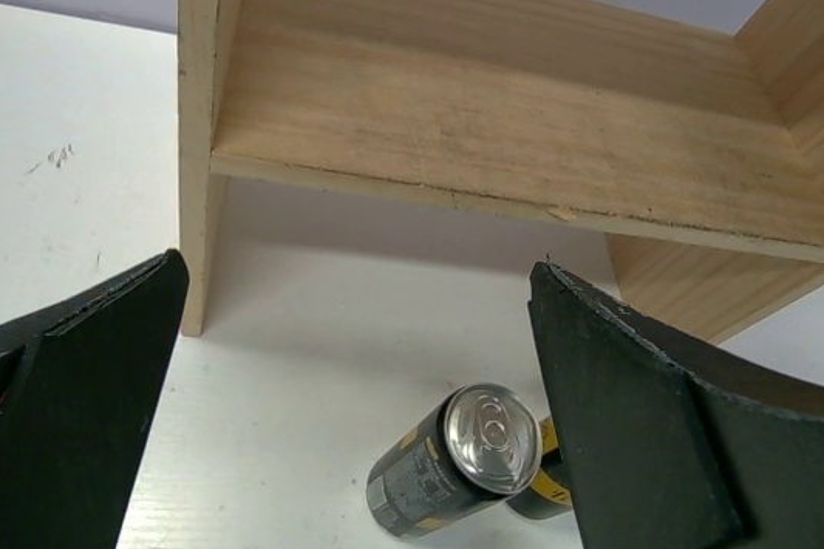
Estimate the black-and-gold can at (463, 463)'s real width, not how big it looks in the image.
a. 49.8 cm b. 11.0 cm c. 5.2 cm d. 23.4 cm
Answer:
c.
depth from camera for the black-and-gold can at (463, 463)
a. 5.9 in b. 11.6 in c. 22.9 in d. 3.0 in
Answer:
b.
